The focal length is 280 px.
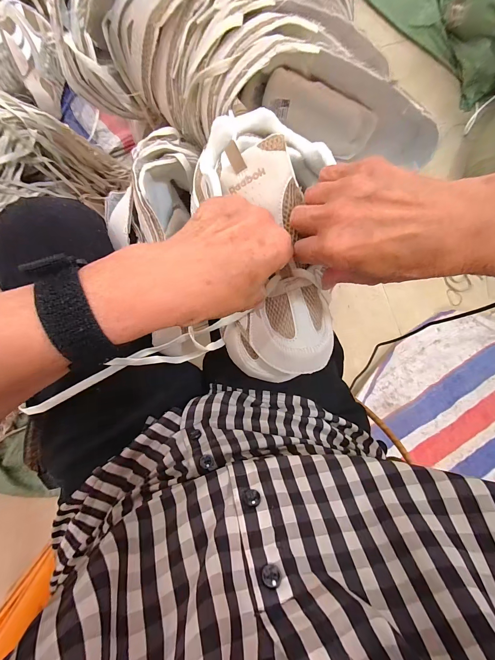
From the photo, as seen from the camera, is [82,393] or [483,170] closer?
[82,393]

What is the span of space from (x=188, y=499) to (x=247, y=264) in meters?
0.171

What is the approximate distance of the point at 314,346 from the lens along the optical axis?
0.256 metres

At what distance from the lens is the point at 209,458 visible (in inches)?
9.78

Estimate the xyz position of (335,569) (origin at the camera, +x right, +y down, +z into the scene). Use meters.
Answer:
(0.053, 0.144, 0.167)

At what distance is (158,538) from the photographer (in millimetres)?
185

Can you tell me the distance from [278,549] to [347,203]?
22.2 centimetres

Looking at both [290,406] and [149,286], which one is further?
[290,406]

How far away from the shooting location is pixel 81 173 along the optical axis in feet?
1.957

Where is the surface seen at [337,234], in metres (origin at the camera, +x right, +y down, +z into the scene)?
(0.059, -0.063, 0.182)

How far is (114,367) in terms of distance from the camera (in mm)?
295

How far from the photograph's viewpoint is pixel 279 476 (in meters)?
0.205

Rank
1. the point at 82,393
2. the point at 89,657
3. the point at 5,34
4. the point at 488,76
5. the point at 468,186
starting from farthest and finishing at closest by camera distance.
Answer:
the point at 488,76 → the point at 5,34 → the point at 82,393 → the point at 468,186 → the point at 89,657

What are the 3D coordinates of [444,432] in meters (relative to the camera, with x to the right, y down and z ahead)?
(0.570, 0.295, 0.805)

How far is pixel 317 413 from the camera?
1.014ft

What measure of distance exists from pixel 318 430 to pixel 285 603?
0.169m

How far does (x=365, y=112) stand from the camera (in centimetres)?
30.7

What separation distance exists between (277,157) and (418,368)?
0.795 metres

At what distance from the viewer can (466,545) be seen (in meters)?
0.159

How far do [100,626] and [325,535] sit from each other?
0.128 metres

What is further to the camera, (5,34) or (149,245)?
(5,34)

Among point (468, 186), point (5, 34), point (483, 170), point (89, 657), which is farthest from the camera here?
point (483, 170)

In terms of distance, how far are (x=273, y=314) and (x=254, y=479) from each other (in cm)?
13.9
